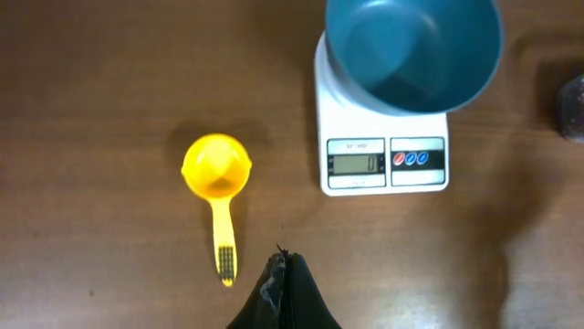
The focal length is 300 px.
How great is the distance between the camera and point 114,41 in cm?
33.0

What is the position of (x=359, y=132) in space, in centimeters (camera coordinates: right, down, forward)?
(7.4, -3.6, 33.1)

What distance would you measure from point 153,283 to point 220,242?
3.25 inches

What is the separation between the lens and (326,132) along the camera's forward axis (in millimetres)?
327

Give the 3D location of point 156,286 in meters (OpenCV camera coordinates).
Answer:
(-0.141, 0.126, 0.305)

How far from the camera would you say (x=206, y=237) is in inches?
12.49

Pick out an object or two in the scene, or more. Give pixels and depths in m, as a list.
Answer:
- yellow scoop (217, 174): 0.324 m

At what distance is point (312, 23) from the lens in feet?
1.196

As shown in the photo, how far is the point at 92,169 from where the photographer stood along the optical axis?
31.0cm

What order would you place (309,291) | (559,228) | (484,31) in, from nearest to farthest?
(309,291) < (484,31) < (559,228)

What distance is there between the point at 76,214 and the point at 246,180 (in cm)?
18.0

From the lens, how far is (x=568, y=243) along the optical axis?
375mm

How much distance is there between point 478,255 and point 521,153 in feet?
0.477

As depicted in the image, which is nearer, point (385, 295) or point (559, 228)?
point (385, 295)

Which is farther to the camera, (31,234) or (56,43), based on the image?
(56,43)

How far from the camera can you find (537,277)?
364 mm

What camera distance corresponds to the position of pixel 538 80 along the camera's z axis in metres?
0.400

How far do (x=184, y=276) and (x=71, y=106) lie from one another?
8.60 inches
